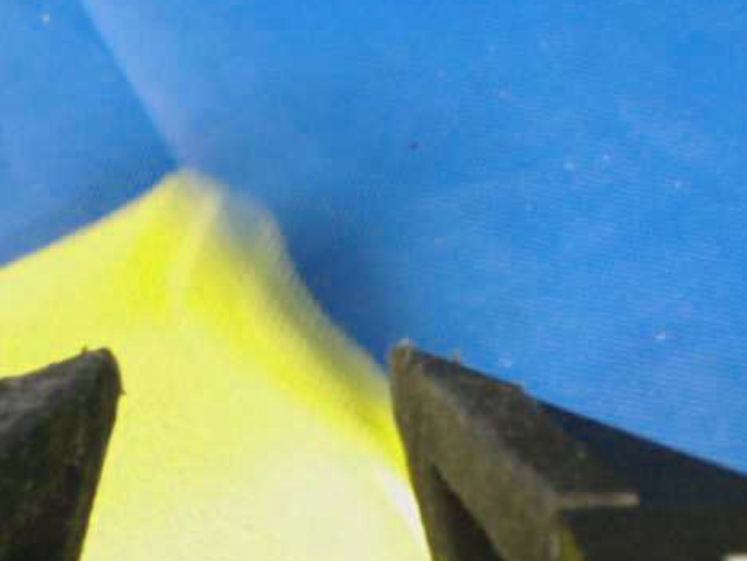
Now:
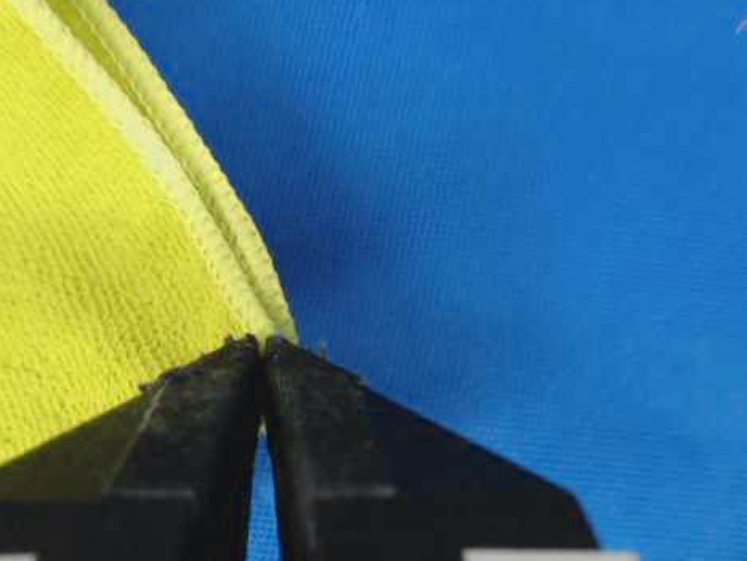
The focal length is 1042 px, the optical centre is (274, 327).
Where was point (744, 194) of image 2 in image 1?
out of view
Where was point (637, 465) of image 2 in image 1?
out of view
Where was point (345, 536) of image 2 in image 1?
on the gripper
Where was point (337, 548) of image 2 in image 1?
on the gripper
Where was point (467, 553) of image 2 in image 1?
on the gripper
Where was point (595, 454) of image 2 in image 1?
out of view
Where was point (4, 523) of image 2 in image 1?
on the gripper
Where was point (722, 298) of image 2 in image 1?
out of view
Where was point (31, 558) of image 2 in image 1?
on the gripper
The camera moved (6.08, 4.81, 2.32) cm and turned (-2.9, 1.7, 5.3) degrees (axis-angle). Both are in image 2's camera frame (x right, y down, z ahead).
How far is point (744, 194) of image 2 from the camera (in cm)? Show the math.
Match in image 1: out of view, so can't triangulate
Depth ≈ 21.6 cm
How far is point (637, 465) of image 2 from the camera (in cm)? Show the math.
Match in image 1: out of view, so can't triangulate
Depth ≈ 20.9 cm
